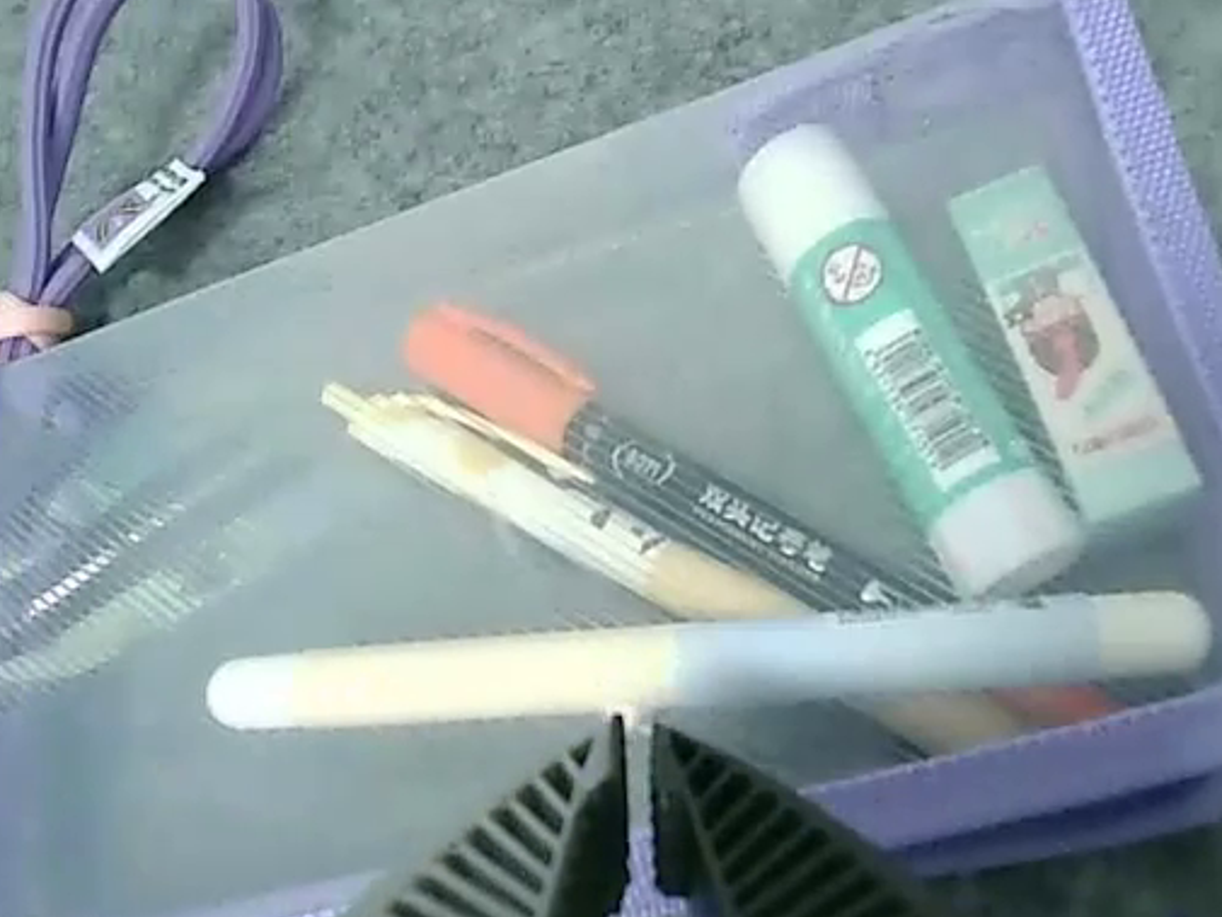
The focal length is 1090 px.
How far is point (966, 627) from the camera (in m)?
0.15
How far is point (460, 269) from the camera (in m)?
0.21
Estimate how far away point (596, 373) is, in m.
0.20
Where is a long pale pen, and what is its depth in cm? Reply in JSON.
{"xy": [693, 661], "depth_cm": 14.5}
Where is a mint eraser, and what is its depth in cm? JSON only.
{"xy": [1070, 344], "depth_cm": 16.8}
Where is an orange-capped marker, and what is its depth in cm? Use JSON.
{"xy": [644, 485], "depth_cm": 18.4}
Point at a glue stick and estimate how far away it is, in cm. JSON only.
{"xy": [898, 354], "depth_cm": 16.7}
